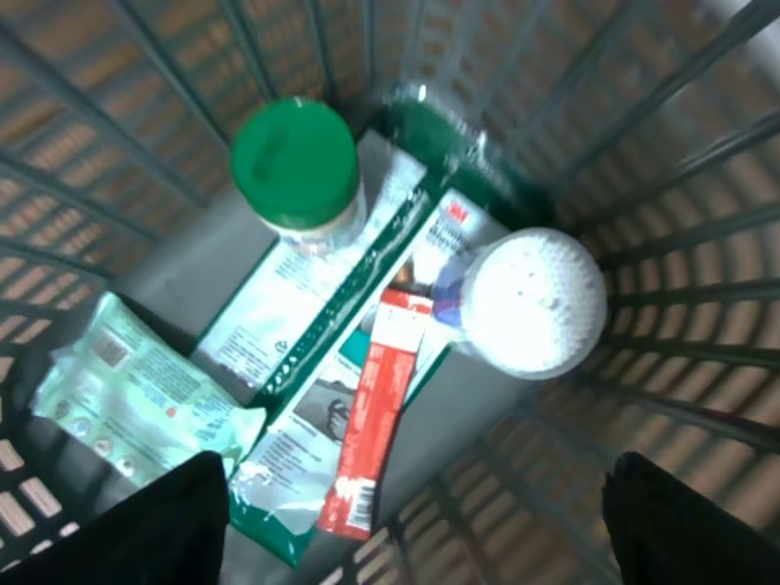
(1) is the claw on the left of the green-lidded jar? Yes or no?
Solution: No.
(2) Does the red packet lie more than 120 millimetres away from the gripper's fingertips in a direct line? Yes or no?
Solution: Yes.
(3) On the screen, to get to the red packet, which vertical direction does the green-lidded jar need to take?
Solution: Down.
